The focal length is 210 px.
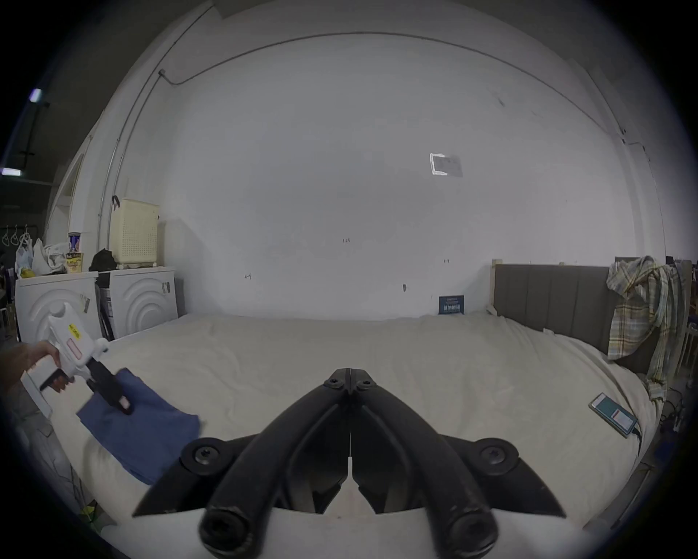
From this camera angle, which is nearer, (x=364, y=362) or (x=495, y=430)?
(x=495, y=430)

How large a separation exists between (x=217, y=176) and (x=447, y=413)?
178.3cm

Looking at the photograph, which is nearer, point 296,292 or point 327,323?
point 327,323

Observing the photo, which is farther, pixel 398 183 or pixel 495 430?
pixel 398 183

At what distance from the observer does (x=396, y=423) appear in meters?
0.06

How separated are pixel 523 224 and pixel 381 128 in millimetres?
1187

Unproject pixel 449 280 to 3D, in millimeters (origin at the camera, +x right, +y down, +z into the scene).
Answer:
(616, 4, 1168)

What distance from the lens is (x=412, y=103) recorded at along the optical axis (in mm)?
1080

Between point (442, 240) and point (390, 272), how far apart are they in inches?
14.86

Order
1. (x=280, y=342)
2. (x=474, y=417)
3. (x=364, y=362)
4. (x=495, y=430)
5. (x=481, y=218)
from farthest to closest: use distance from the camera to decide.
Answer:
1. (x=481, y=218)
2. (x=280, y=342)
3. (x=364, y=362)
4. (x=474, y=417)
5. (x=495, y=430)

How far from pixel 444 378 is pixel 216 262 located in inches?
57.02

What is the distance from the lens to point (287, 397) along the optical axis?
0.42 meters

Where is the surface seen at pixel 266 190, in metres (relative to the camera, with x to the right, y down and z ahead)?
(-0.533, -0.573, 1.189)

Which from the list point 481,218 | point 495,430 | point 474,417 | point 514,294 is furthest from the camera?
point 481,218

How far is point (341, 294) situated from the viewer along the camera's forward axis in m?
1.20

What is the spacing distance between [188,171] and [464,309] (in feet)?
7.60

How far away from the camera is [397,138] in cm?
111.8

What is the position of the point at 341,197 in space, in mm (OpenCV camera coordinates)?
(-44, -490, 1169)

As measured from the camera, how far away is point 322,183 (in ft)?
3.83

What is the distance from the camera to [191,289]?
126.7 centimetres

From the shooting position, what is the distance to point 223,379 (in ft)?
1.50

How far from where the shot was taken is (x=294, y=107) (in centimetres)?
113.5

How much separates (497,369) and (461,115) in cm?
163.7
